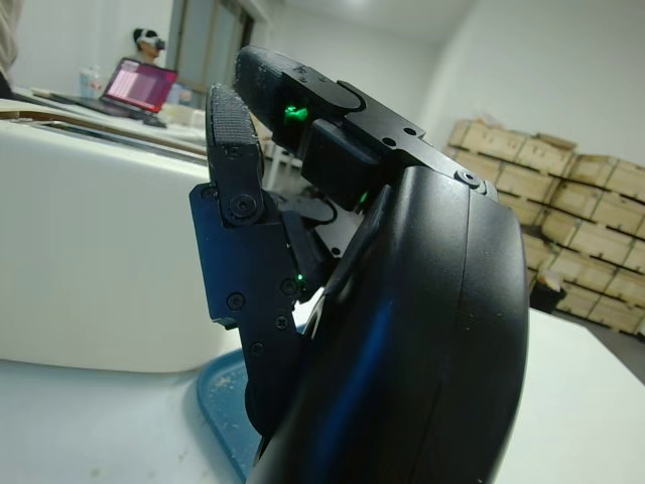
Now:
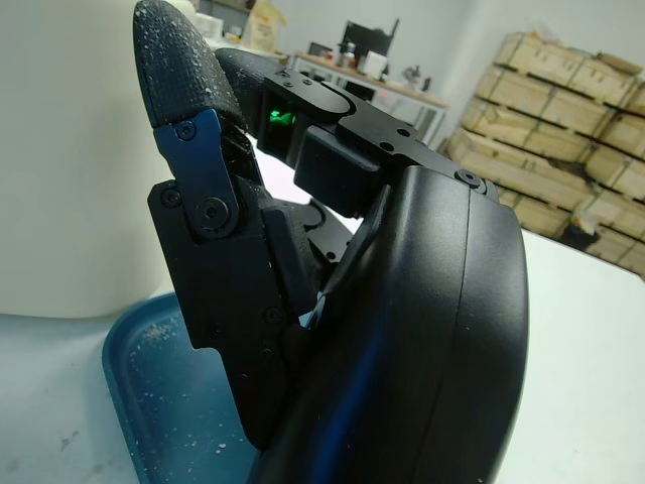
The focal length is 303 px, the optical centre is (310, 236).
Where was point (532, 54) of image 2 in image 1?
[480, 137]
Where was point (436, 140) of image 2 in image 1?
hidden
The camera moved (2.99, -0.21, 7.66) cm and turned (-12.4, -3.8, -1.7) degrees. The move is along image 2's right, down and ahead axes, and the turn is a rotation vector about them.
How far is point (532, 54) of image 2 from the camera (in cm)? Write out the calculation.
In image 1: (480, 137)
Lens distortion: small
With the camera's turn undone = (480, 137) rotated by (12.4, 3.8, 1.7) degrees = (532, 57)
Shift in y = 57 - 54 = 3 px, too small to triangulate
Estimated depth ~ 256.8 cm
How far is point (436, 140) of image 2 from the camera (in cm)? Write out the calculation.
In image 1: hidden, so can't triangulate
Estimated depth ~ 353.4 cm
